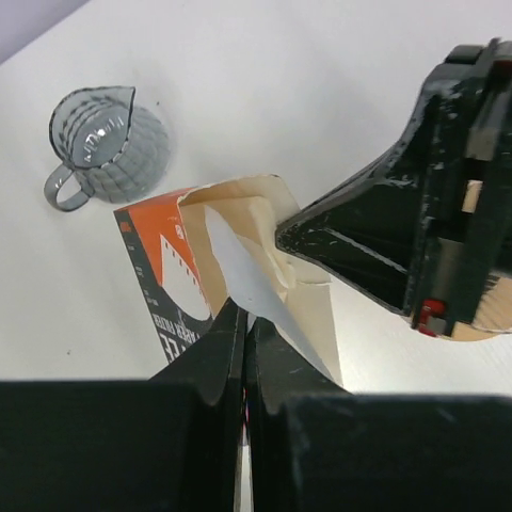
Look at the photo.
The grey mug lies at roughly 44.0 cm from the camera.
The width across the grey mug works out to 11.5 cm.
